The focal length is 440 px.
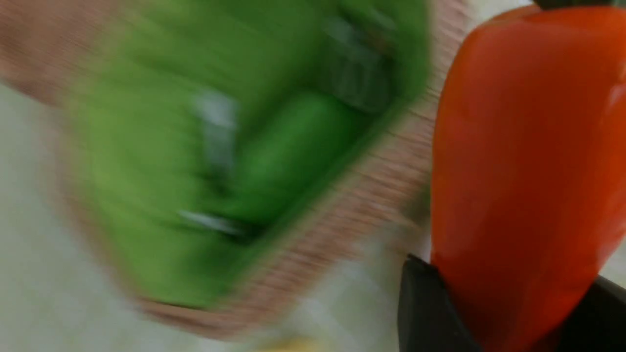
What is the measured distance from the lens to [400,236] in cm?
33.1

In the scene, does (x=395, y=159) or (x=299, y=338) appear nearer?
(x=395, y=159)

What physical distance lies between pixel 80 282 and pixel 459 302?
0.386 m

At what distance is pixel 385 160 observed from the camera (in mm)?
251

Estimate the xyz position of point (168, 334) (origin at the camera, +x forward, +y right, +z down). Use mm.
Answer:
(374, -124, 129)

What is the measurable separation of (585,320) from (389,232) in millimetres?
240

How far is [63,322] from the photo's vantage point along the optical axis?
39.8 centimetres

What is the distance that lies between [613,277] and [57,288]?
0.444m

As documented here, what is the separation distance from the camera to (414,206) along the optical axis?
0.329 metres

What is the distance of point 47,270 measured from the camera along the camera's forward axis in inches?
15.69

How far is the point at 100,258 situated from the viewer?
38.5 centimetres

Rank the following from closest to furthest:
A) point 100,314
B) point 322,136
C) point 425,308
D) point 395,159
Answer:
point 425,308 < point 395,159 < point 322,136 < point 100,314

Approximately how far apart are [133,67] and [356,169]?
0.178 m

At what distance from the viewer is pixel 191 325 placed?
10.72 inches

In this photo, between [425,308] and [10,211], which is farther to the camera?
[10,211]

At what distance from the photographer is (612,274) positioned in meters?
0.300

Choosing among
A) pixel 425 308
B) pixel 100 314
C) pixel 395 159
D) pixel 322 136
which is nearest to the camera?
pixel 425 308

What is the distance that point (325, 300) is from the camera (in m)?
0.342

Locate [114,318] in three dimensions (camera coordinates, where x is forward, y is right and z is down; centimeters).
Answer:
(38.6, -17.5, 11.9)

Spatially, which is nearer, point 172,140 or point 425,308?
point 425,308

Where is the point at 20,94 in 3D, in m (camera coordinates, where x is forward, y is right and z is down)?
(0.392, -0.261, -0.077)

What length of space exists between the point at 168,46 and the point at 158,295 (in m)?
0.174

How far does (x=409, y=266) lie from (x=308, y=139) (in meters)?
0.213
